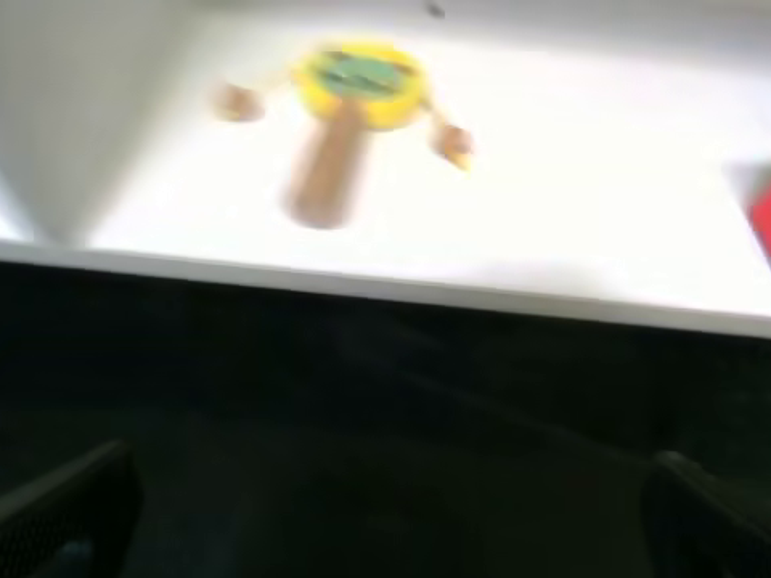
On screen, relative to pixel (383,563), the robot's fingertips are higher.
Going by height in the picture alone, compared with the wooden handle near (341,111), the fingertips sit lower.
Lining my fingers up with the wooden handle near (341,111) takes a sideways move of 3 centimeters left.
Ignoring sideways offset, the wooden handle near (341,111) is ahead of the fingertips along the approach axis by 14 centimeters.
